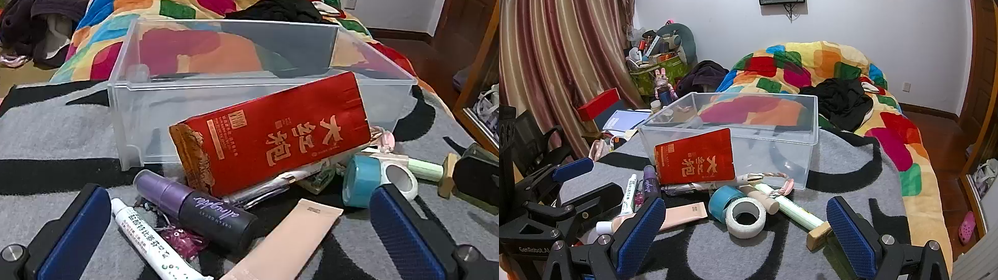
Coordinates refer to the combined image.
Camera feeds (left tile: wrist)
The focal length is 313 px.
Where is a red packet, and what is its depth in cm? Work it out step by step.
Location: (270, 140)
Edges: (182, 163), (364, 110)
Apparent size = sqrt((364 - 182)**2 + (163 - 110)**2) = 190 px
Real size ~ 13.4 cm
Distance = focal length * real size / apparent size = 313 * 13.4 / 190 = 22.1 cm
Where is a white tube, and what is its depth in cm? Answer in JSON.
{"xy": [160, 245], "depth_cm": 16.3}
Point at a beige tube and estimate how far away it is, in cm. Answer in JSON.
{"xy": [265, 269], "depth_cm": 15.6}
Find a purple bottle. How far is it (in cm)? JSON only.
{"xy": [200, 208], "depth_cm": 17.7}
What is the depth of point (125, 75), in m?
0.23
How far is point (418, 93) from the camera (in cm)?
38.4
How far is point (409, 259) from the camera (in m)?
0.07
